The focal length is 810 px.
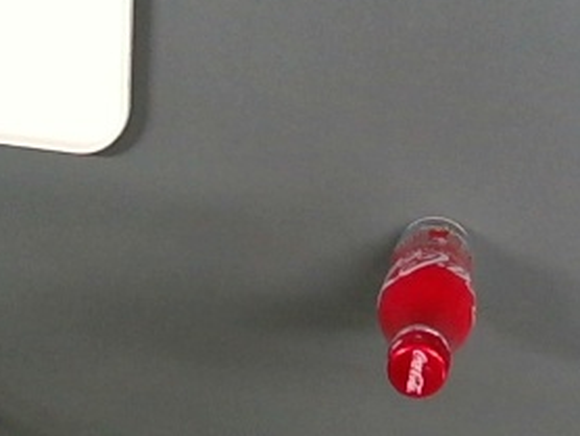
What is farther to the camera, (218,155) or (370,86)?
(218,155)

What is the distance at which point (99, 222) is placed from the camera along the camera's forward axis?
1.881 feet

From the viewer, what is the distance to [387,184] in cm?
52.3

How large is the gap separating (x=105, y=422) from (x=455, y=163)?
1.047 feet

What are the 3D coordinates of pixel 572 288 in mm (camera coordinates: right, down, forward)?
(186, 47, 511)

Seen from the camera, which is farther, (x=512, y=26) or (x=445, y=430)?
(x=445, y=430)

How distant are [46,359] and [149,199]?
0.485ft

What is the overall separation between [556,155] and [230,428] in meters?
0.30

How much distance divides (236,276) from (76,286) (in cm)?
11.7

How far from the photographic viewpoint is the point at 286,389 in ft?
1.88

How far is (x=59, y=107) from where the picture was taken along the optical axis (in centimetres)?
55.8

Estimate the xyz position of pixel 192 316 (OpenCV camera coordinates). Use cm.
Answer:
(-6.6, 6.8, 57.5)

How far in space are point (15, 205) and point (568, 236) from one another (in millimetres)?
377

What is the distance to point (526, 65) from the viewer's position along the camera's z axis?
1.594ft

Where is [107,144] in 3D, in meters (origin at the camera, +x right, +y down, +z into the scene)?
(-0.119, -0.049, 0.555)

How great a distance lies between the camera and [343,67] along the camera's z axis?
512 mm

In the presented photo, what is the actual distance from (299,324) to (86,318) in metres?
0.15

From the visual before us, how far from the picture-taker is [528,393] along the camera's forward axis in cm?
53.4

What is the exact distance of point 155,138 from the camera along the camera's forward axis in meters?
0.55

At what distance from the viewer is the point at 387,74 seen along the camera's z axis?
1.662 ft
